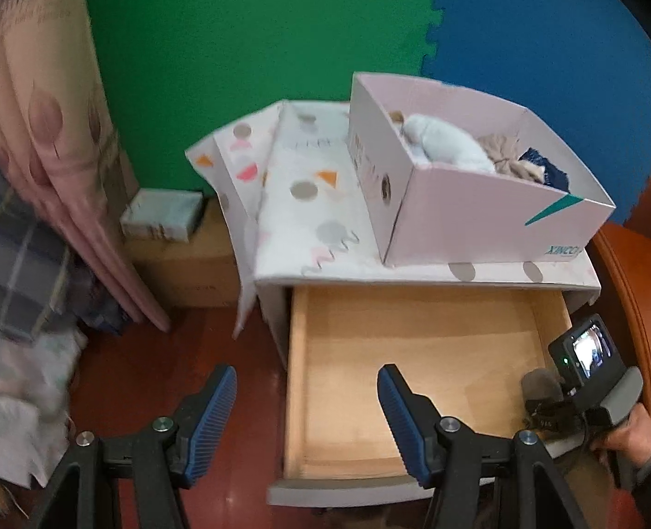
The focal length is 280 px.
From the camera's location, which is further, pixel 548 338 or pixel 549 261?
pixel 548 338

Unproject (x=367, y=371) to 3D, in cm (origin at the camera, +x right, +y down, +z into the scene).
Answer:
(5.4, 13.1, 33.0)

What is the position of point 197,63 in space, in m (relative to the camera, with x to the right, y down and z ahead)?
(-0.225, -0.383, 0.390)

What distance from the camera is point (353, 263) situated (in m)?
0.256

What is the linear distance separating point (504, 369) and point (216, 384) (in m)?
0.401

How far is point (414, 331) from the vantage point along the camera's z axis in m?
0.364

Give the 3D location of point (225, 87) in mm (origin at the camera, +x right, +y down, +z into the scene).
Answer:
(-182, -344, 441)

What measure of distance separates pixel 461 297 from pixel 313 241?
264mm

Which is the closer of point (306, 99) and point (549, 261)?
point (549, 261)

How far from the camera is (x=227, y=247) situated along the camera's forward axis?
0.546 meters

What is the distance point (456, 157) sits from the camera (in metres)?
0.194

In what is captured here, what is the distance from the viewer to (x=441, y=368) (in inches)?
13.18

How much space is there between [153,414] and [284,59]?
82.7 centimetres

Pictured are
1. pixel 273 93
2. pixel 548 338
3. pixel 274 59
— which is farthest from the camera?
pixel 273 93

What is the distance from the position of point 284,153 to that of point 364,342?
26.6cm

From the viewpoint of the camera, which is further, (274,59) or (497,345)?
(274,59)

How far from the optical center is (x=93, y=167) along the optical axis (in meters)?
0.293

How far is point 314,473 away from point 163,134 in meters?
0.646

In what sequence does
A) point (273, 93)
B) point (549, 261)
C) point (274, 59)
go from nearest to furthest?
1. point (549, 261)
2. point (274, 59)
3. point (273, 93)

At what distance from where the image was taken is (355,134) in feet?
1.053

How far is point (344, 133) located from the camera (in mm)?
399

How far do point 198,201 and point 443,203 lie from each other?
55.9cm

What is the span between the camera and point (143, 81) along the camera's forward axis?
385 millimetres
